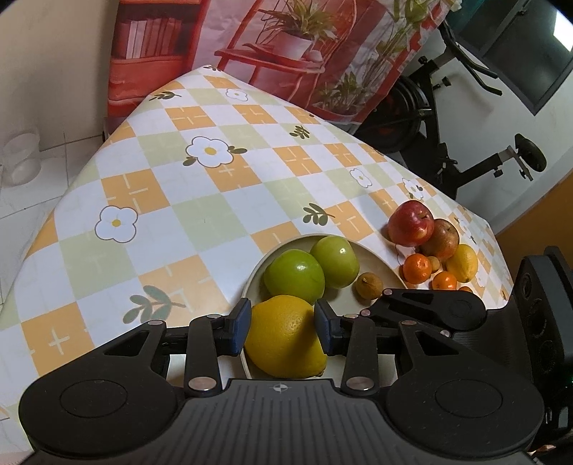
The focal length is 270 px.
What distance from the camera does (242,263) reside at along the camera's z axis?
233 mm

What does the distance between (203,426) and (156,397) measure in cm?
1.5

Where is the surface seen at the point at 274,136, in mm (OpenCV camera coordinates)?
(-10, -152, 366)

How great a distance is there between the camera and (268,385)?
0.060m

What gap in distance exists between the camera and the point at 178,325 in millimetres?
181

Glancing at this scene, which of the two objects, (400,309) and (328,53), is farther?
(328,53)

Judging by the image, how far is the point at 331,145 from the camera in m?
0.425

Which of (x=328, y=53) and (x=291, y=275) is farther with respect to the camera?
(x=328, y=53)

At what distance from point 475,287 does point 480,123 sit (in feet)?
4.204

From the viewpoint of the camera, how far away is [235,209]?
0.262 metres

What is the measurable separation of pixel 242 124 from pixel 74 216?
0.254m

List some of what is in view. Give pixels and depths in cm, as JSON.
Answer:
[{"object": "checkered flower-print tablecloth", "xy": [186, 200], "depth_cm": 24.3}]

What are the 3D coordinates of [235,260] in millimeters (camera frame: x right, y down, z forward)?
(-40, 16, 232)

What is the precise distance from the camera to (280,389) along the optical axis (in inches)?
2.34

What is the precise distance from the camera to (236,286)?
0.219 m

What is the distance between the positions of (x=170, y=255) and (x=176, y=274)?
1.7 cm

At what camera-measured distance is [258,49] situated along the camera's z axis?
638 mm

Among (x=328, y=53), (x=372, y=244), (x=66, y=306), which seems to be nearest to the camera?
(x=66, y=306)
